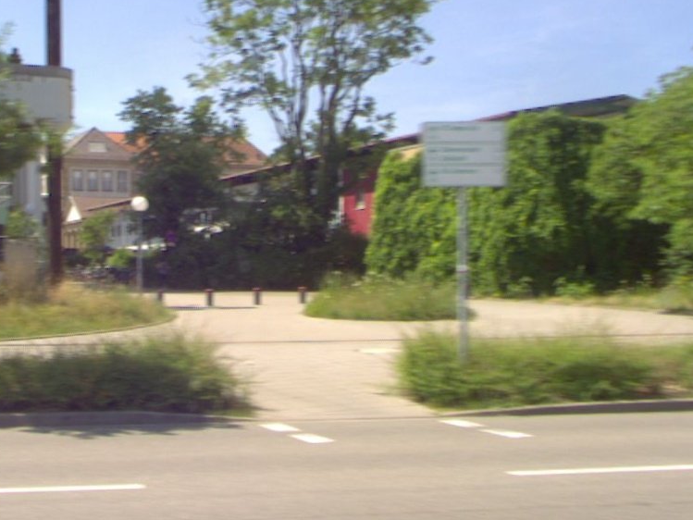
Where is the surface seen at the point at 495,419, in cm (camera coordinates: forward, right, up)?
(1095, 165, -177)

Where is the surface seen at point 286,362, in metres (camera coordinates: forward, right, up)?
(14.87, -1.00, -1.60)

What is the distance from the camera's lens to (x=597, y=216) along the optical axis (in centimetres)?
3169

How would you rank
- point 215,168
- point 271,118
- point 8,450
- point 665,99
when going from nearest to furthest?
1. point 8,450
2. point 665,99
3. point 271,118
4. point 215,168

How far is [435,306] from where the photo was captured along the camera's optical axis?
76.7 ft

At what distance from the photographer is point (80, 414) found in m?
9.54

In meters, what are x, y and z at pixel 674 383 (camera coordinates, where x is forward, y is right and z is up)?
(13.01, 4.20, -1.58)

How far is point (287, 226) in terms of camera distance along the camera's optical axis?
4379 centimetres

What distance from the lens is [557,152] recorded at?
31738mm

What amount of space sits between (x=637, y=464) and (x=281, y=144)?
121 feet

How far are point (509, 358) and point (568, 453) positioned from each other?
3135mm

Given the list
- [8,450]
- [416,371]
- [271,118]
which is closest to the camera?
[8,450]

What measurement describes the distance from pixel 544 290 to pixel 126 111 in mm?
26844

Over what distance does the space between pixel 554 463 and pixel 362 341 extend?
9.84m

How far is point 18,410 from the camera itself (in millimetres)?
9787

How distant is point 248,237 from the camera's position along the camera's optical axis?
4330 cm

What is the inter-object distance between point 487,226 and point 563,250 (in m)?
2.71

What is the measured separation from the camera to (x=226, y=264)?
44.2 meters

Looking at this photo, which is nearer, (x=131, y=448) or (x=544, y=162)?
(x=131, y=448)

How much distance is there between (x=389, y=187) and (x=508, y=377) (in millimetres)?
26097

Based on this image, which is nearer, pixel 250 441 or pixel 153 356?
pixel 250 441

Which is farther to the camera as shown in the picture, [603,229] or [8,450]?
[603,229]

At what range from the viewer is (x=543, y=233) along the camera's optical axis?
1218 inches
